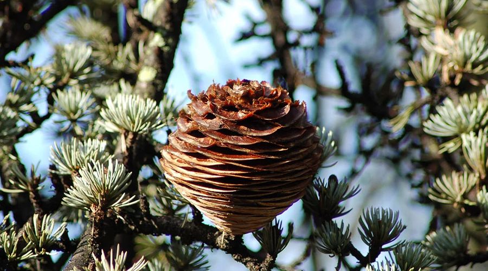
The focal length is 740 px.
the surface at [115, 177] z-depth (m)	0.268
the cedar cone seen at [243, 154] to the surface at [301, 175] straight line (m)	0.025
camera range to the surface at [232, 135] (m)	0.256
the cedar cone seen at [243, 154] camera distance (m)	0.253
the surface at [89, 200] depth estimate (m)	0.268
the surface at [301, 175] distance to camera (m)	0.263
